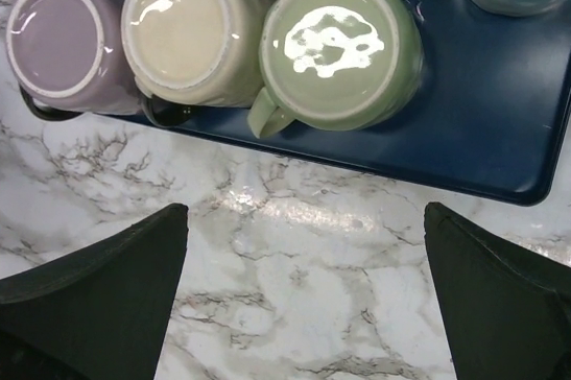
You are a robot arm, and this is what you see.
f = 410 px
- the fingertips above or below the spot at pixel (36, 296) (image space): above
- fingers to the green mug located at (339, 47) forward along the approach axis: 3.6 inches
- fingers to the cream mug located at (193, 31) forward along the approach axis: 4.7 inches
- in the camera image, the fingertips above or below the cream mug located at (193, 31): below
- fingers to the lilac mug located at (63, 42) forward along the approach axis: 5.3 inches
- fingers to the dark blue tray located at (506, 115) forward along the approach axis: 4.4 inches
